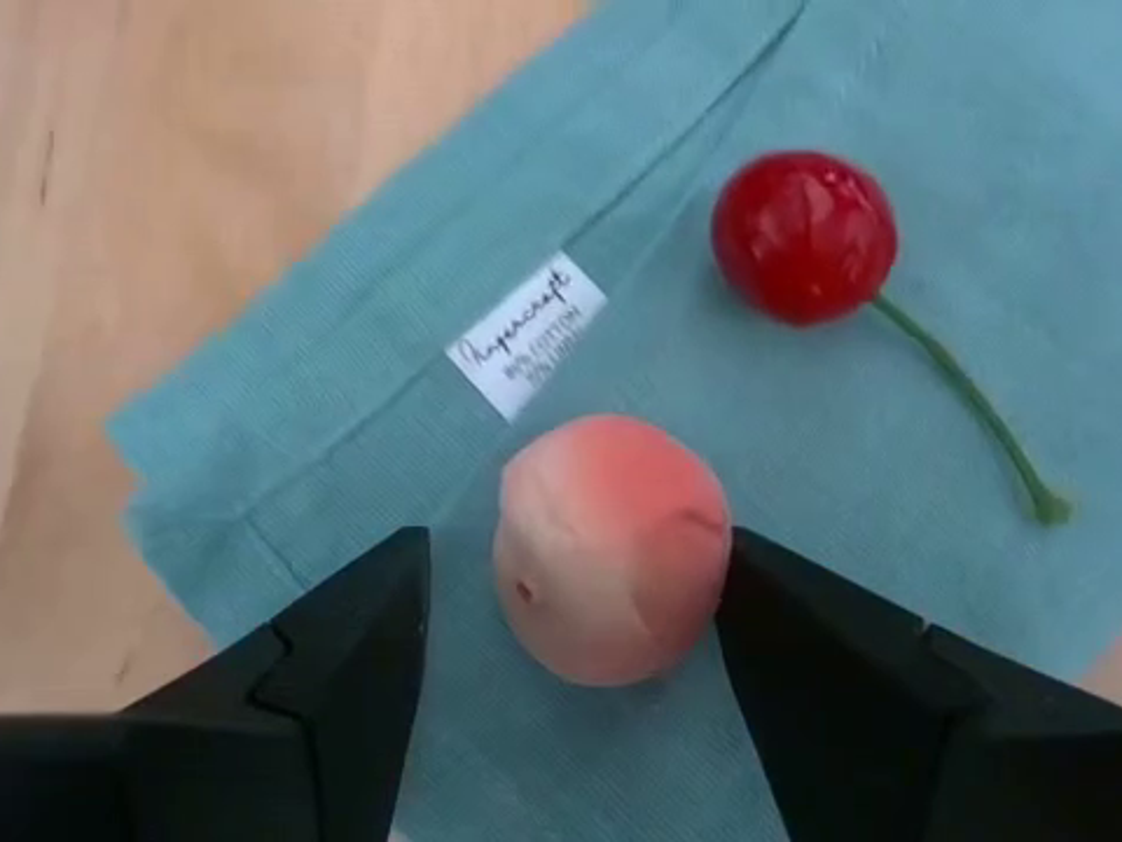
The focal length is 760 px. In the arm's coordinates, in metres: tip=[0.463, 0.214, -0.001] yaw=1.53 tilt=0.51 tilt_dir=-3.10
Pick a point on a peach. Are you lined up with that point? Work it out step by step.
Peach: pixel (608, 576)
Where the gripper would land: (584, 554)
Offset right in the image ≈ 0.002 m
Offset up in the image ≈ -0.002 m
Image right, in the arm's axes = (cos(yaw), sin(yaw)) = (cos(1.53), sin(1.53)) = (0.041, 0.999)
Image up, in the arm's axes = (-sin(yaw), cos(yaw)) = (-0.999, 0.041)
Move = offset right × image right + offset up × image up = 0.002 × (0.041, 0.999) + (-0.002) × (-0.999, 0.041) = (0.002, 0.002) m
Goal = tip + move = (0.463, 0.214) + (0.002, 0.002) = (0.465, 0.216) m
Length of the move = √(0.002² + 0.002²) = 0.003 m
Lined up (within 0.02 m)? 0.003 < 0.02, so yes
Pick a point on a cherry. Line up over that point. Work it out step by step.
Cherry: pixel (805, 239)
Where the gripper would land: (584, 554)
Offset right in the image ≈ 0.029 m
Offset up in the image ≈ 0.042 m
Image right, in the arm's axes = (cos(yaw), sin(yaw)) = (cos(1.53), sin(1.53)) = (0.041, 0.999)
Image up, in the arm's axes = (-sin(yaw), cos(yaw)) = (-0.999, 0.041)
Move = offset right × image right + offset up × image up = 0.029 × (0.041, 0.999) + 0.042 × (-0.999, 0.041) = (-0.041, 0.031) m
Goal = tip + move = (0.463, 0.214) + (-0.041, 0.031) = (0.422, 0.245) m
Length of the move = √((-0.041)² + 0.031²) = 0.051 m
Lined up before moving (within 0.02 m)? 0.051 ≥ 0.02, so no
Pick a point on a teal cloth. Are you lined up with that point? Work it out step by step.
Teal cloth: pixel (1078, 235)
Where the gripper would land: (584, 554)
Offset right in the image ≈ 0.074 m
Offset up in the image ≈ 0.047 m
Image right, in the arm's axes = (cos(yaw), sin(yaw)) = (cos(1.53), sin(1.53)) = (0.041, 0.999)
Image up, in the arm's axes = (-sin(yaw), cos(yaw)) = (-0.999, 0.041)
Move = offset right × image right + offset up × image up = 0.074 × (0.041, 0.999) + 0.047 × (-0.999, 0.041) = (-0.044, 0.076) m
Goal = tip + move = (0.463, 0.214) + (-0.044, 0.076) = (0.419, 0.290) m
Length of the move = √((-0.044)² + 0.076²) = 0.088 m
Lined up (within 0.02 m)? 0.088 ≥ 0.02, so no
